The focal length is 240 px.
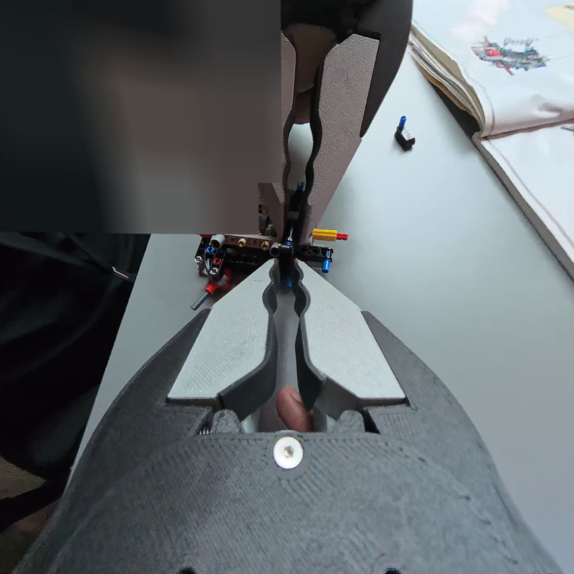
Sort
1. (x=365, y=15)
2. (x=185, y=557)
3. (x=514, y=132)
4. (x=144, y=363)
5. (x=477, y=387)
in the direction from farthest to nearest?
(x=514, y=132) > (x=144, y=363) > (x=477, y=387) > (x=365, y=15) > (x=185, y=557)

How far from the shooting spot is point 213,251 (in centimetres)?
16.3

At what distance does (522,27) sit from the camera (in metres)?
0.248

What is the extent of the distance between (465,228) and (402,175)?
0.215 ft

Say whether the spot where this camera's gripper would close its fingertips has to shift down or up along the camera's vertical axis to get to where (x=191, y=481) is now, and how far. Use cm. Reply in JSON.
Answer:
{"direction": "down", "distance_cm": 5.1}

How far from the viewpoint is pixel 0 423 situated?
0.726 feet

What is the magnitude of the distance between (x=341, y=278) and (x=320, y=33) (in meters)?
0.134

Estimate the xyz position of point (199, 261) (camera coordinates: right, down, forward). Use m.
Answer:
(-0.063, -0.019, 0.175)

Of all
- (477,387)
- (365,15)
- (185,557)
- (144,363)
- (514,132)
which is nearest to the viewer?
(185,557)

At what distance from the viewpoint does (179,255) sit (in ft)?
0.660

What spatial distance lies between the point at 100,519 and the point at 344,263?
0.165 m

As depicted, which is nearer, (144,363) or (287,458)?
(287,458)

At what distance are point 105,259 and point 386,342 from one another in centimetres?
26.4

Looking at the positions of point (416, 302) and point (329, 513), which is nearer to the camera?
point (329, 513)

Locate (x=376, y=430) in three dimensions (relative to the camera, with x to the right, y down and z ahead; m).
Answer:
(0.021, 0.034, 0.058)

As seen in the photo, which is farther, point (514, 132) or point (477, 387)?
point (514, 132)

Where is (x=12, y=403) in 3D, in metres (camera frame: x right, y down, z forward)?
(-0.238, 0.101, 0.209)

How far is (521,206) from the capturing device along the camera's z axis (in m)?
0.173

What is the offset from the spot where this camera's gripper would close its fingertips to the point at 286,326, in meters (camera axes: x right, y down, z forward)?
(0.000, 0.041, 0.012)

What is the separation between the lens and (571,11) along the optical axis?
24.6cm

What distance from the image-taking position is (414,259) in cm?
17.0

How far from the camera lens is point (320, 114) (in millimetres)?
122

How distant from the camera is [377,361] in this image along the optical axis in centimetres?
7.5

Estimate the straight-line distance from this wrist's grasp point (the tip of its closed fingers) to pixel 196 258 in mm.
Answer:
70

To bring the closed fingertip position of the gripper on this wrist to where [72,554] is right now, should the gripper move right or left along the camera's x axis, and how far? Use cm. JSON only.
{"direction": "left", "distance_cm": 3.3}

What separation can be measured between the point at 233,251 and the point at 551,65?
325 mm

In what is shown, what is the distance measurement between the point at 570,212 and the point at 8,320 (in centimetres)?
40.3
